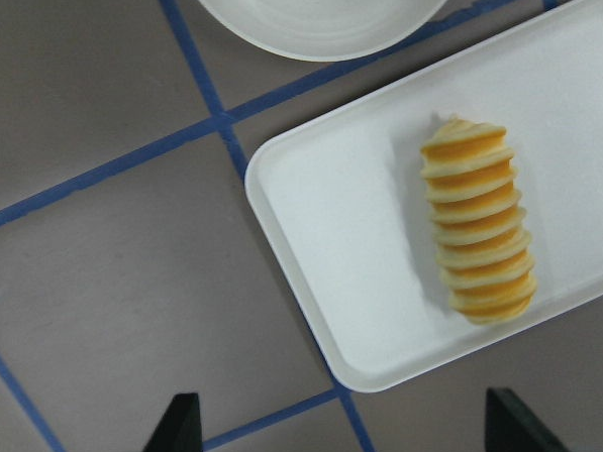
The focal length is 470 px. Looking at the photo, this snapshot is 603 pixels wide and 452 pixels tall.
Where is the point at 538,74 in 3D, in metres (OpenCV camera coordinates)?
(0.169, -0.108, 0.334)

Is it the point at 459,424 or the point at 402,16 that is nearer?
the point at 402,16

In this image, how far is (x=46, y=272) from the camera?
352mm

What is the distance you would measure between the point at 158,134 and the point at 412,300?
0.232 meters

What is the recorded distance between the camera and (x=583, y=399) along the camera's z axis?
0.417 m

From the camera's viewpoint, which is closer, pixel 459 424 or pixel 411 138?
pixel 411 138

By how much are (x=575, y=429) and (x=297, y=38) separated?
41.8cm

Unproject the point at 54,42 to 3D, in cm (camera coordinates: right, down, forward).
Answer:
(-16.2, -12.0, 30.9)

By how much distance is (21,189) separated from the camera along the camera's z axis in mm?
334

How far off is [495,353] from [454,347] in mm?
40

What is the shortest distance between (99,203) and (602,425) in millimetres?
478

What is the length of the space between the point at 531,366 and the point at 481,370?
0.147 ft

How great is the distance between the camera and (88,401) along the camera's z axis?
1.262 ft

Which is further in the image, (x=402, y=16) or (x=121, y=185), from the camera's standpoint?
(x=121, y=185)

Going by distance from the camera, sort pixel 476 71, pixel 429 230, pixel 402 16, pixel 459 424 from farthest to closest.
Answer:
1. pixel 459 424
2. pixel 429 230
3. pixel 476 71
4. pixel 402 16

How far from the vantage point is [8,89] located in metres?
0.315

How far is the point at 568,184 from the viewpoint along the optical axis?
0.359 m

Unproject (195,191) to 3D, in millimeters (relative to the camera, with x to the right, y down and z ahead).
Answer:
(-77, -25, 343)

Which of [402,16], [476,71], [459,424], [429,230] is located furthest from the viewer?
[459,424]

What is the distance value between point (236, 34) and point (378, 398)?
0.310m

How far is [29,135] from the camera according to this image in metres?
0.324

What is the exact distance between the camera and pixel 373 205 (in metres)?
0.354

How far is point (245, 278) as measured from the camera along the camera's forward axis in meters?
0.365
